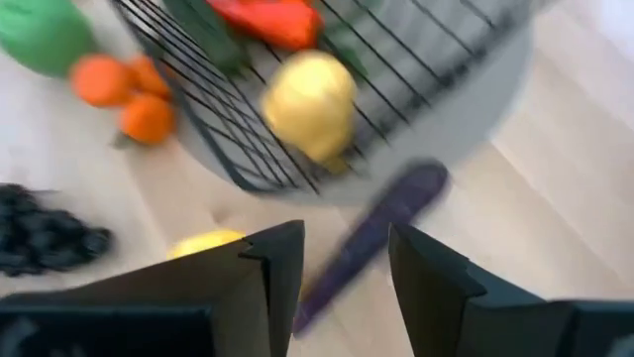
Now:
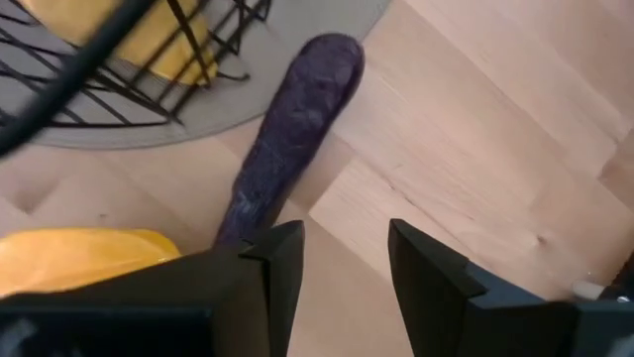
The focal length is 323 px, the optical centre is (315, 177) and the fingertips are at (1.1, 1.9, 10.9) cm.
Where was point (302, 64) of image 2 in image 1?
[405, 175]
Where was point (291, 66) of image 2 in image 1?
[397, 177]
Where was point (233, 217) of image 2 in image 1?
[337, 264]
